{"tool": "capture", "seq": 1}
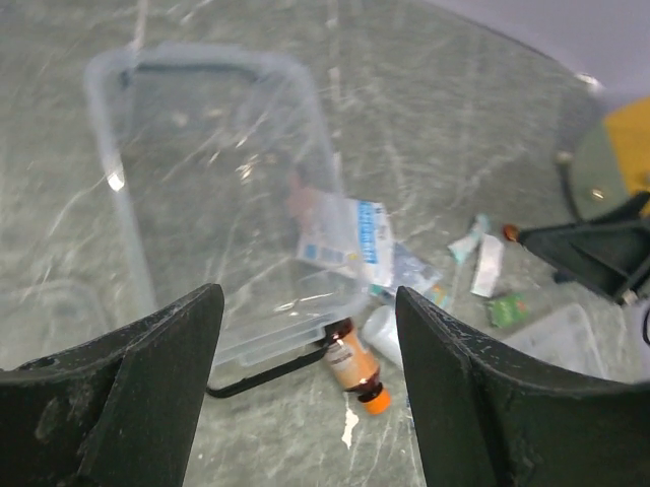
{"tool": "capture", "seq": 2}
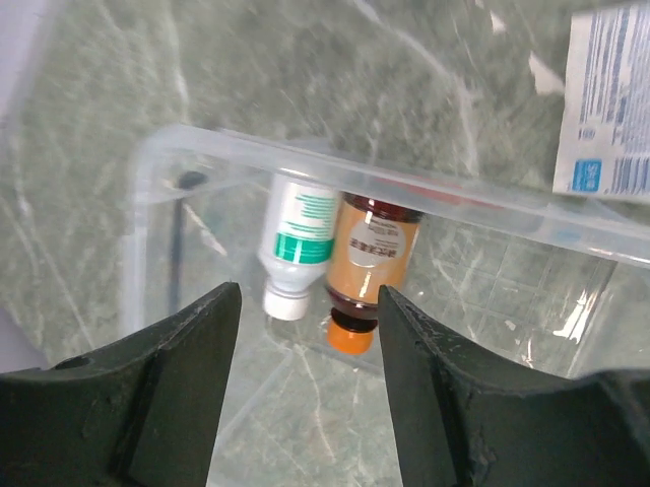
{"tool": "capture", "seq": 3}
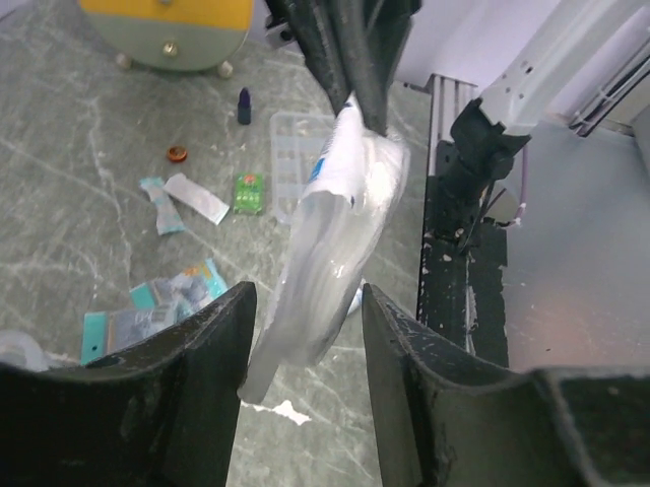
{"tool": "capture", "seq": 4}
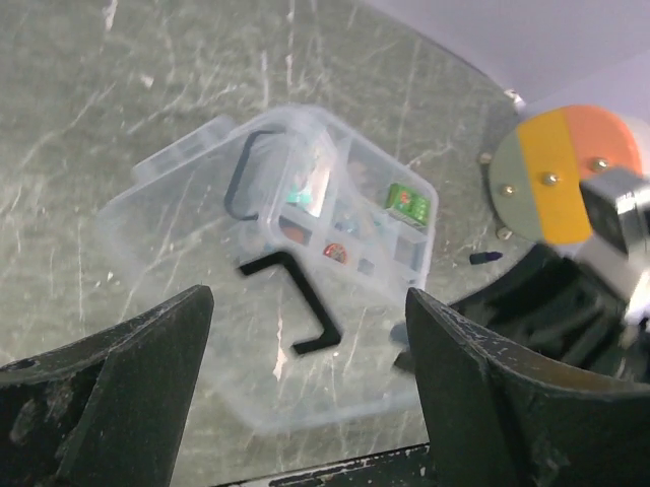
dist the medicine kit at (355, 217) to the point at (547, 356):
10 inches.
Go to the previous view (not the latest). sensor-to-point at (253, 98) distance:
25 inches.
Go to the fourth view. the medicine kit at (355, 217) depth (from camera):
17 inches.
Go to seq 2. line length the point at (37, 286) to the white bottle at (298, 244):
13 inches.
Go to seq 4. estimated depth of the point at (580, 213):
26 inches.
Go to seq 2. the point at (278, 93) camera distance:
10 inches.
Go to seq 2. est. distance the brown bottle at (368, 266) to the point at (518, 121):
4 inches.
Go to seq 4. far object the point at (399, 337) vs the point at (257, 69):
The point at (257, 69).
